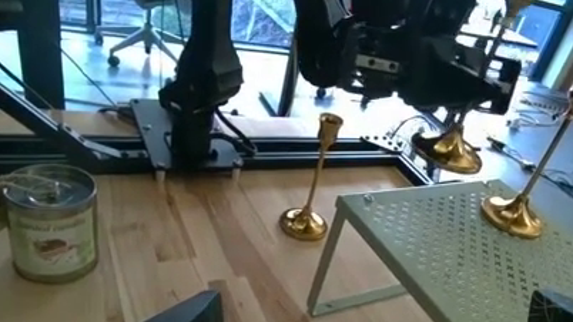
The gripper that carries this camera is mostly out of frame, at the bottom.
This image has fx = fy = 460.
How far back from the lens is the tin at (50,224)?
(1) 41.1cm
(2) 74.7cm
(1)

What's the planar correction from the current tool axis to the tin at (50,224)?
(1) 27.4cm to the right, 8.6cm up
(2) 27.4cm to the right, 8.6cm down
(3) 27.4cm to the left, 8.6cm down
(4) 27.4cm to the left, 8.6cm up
(3)

